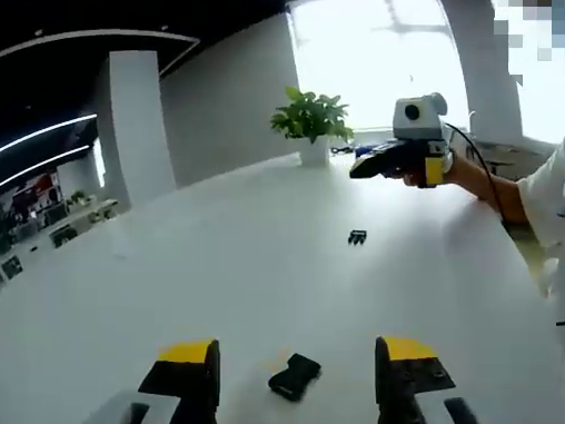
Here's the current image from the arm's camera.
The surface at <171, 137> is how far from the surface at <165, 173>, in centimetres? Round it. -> 90
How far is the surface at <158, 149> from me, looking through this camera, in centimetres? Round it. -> 315
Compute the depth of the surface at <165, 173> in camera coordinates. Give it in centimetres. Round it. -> 332
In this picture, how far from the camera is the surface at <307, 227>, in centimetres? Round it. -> 36
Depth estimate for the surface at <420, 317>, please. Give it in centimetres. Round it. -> 15
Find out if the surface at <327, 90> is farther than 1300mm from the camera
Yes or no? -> yes
